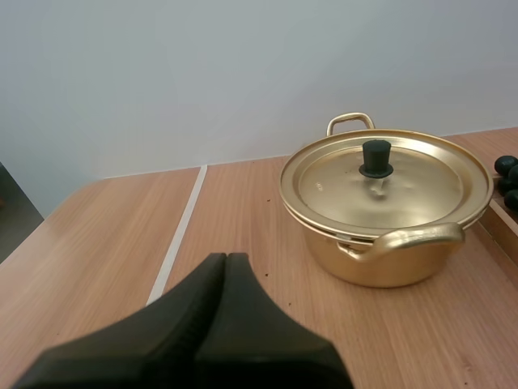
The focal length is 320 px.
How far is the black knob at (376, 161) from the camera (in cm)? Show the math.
Actual size ≈ 3.1 cm
Endpoints: (376, 140), (376, 177)
Apparent size = 177 - 140 = 37 px
Distance = focal length · actual size / apparent size = 320 · 3.1 / 37 = 26.8 cm
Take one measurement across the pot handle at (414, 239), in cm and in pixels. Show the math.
Actual size ≈ 7.9 cm
Endpoints: (342, 253), (463, 230)
Apparent size = √((463 - 342)² + (253 - 230)²) = 123 px
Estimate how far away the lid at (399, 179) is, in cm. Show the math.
Actual size ≈ 16.6 cm
Endpoints: (282, 195), (485, 168)
Apparent size = √((485 - 282)² + (195 - 168)²) = 205 px
Distance = focal length · actual size / apparent size = 320 · 16.6 / 205 = 25.9 cm
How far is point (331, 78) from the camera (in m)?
0.426
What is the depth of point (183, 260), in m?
0.329
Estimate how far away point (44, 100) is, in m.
0.459
